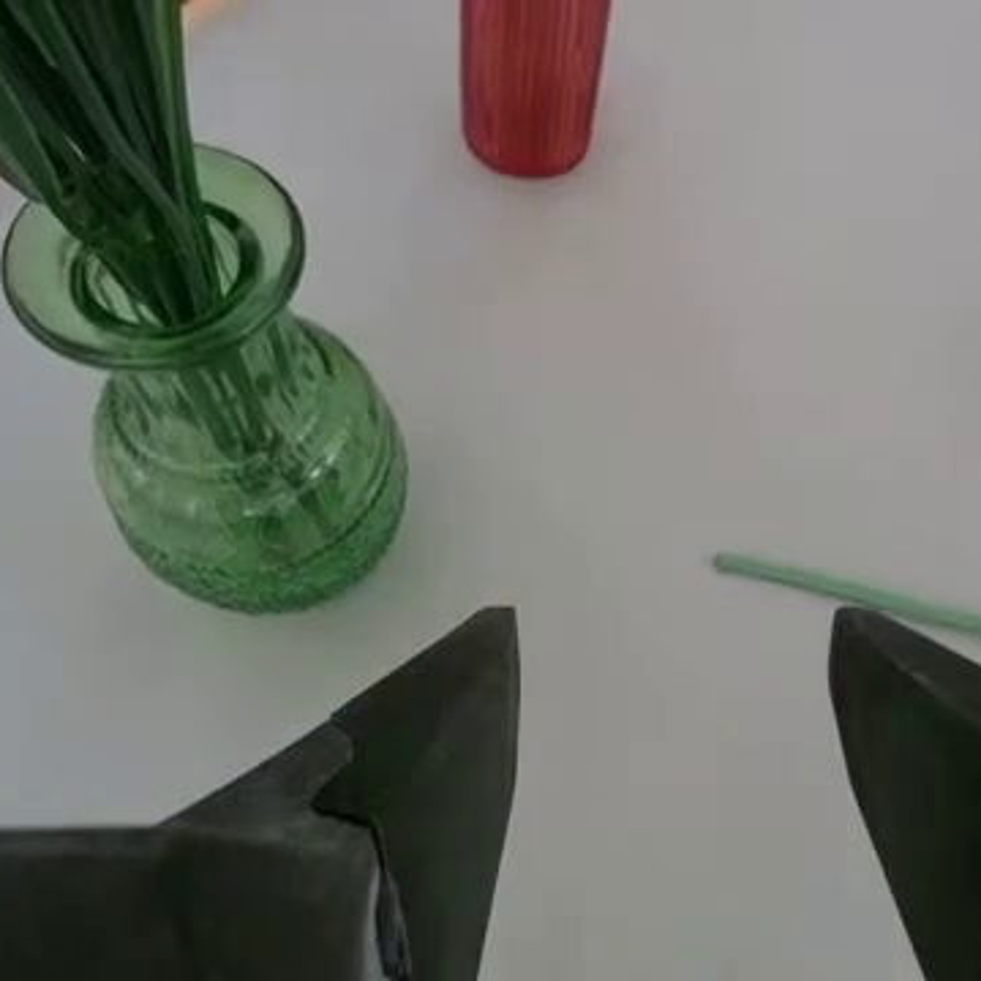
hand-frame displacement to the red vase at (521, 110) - left: 37 millimetres, up: 79 millimetres and forward: 246 millimetres
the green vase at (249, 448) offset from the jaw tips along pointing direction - 82 millimetres
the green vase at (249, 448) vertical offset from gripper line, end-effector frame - up: 2 millimetres
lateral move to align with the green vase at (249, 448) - left: 83 millimetres
